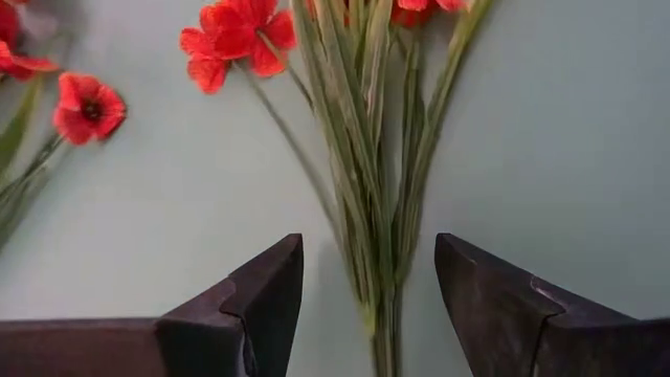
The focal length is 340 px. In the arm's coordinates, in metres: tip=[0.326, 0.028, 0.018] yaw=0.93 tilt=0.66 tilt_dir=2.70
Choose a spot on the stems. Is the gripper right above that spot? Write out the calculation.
Stems: at (382, 304)
Spot straight below the gripper: (372, 256)
Error right in the image ≈ 0.003 m
Error up in the image ≈ -0.017 m
Image right, in the arm's axes = (cos(yaw), sin(yaw)) = (cos(0.93), sin(0.93)) = (0.598, 0.802)
Image up, in the arm's axes = (-sin(yaw), cos(yaw)) = (-0.802, 0.598)
Move = error right · image right + error up · image up = 0.003 · (0.598, 0.802) + (-0.017) · (-0.802, 0.598) = (0.015, -0.008) m
Goal = tip + move = (0.326, 0.028) + (0.015, -0.008) = (0.341, 0.020) m
Length of the move = √(0.015² + (-0.008)²) = 0.017 m
Lined up (within 0.02 m)? 0.017 < 0.02, so yes
